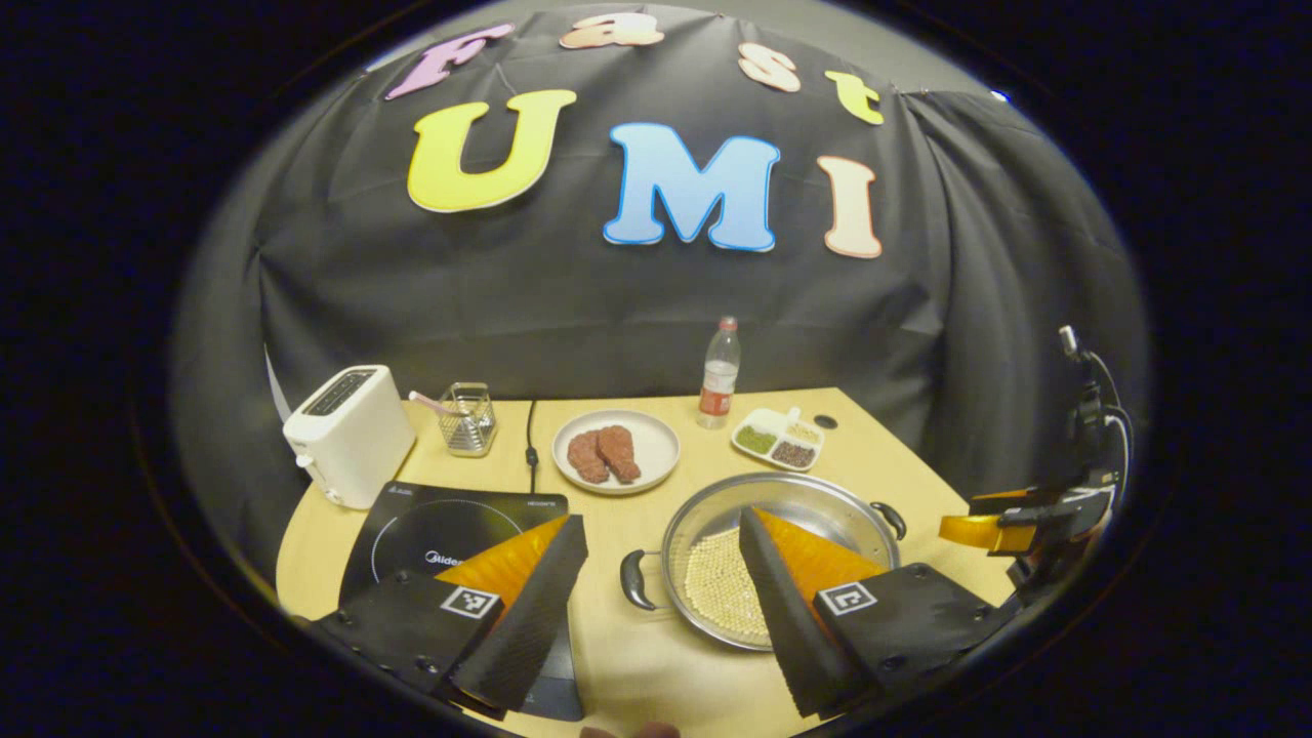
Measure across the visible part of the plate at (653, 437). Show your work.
True size ~ 20.9 cm
Opposite edges: (552, 452), (679, 452)
Apparent size = 679 - 552 = 127 px
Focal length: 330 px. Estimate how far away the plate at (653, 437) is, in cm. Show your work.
Depth = focal length * true size / apparent size = 330 * 20.9 / 127 = 54.3 cm
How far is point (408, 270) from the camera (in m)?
0.472
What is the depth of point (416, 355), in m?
0.565
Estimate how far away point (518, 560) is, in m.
0.094
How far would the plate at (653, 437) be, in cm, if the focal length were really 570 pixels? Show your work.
Depth = focal length * true size / apparent size = 570 * 20.9 / 127 = 93.8 cm
